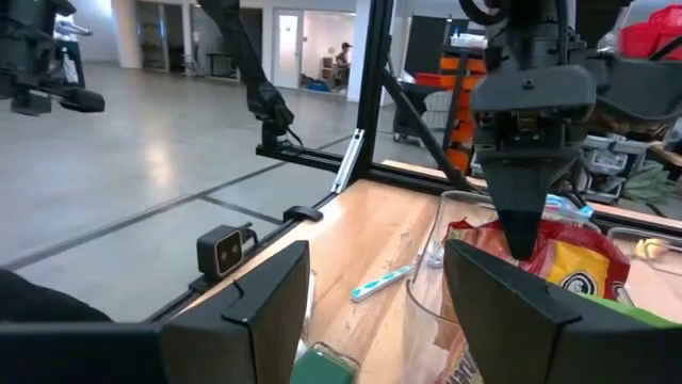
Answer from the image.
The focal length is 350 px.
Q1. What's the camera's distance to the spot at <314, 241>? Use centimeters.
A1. Its depth is about 49.5 cm.

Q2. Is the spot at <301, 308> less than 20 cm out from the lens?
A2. yep

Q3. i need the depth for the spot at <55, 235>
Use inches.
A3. Its depth is about 75.1 in.

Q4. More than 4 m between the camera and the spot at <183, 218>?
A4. nope

